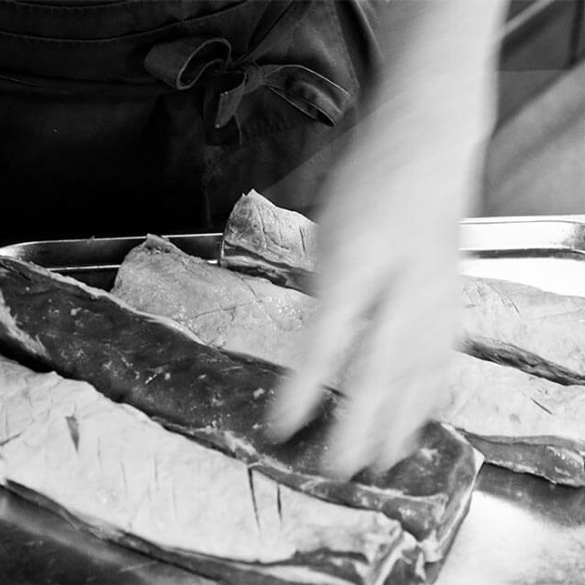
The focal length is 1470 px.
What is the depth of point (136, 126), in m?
1.165
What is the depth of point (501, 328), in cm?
97.0
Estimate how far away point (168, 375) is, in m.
0.908
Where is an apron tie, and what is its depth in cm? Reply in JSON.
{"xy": [241, 83], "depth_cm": 109.6}
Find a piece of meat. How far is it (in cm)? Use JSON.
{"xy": [211, 396], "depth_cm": 89.2}
